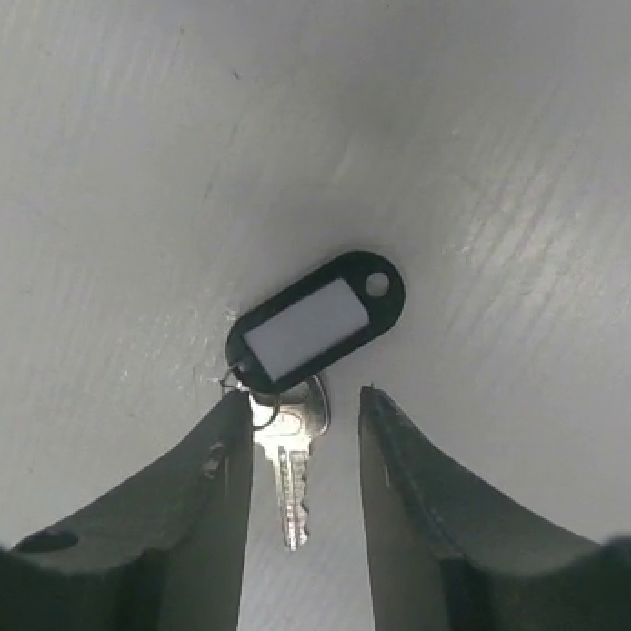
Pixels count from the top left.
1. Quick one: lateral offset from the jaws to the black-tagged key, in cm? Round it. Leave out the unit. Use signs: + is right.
1
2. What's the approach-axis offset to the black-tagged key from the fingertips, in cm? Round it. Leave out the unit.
4
